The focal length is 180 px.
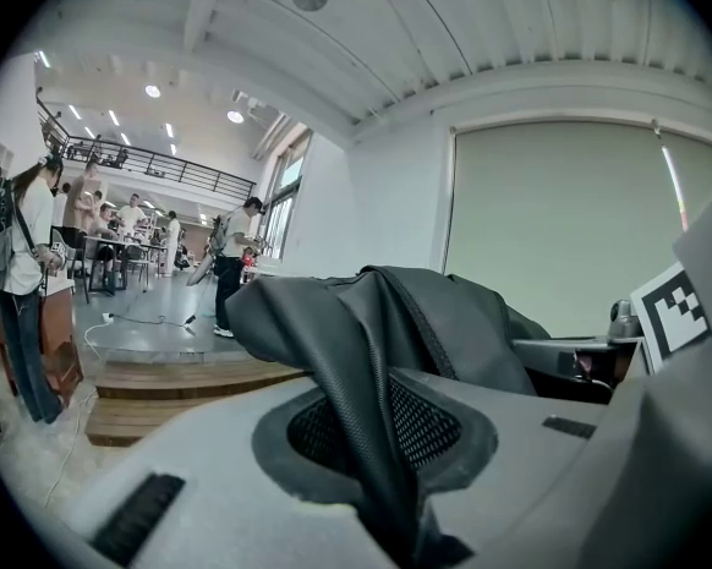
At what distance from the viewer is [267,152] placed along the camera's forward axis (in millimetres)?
5002

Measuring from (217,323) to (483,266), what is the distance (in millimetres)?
2454

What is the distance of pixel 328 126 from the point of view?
155.4 centimetres

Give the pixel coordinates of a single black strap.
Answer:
(361, 420)

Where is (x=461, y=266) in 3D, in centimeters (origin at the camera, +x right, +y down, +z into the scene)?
(74.2, -12.7, 117.2)

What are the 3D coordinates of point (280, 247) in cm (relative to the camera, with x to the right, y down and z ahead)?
(-159.4, -76.7, 373.2)

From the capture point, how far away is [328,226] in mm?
2016

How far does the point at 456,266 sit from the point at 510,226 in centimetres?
45.7

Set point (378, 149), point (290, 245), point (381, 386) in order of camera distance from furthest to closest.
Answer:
point (290, 245) > point (378, 149) > point (381, 386)

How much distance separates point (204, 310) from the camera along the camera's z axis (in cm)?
212.8

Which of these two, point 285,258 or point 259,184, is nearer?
point 285,258

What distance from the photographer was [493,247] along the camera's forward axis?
102.2 cm

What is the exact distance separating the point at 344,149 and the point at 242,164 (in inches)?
197.13

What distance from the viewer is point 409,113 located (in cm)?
124.5

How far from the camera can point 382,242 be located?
144.0cm

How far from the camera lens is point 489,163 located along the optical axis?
3.343 feet

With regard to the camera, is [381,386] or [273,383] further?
[273,383]

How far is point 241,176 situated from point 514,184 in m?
6.77
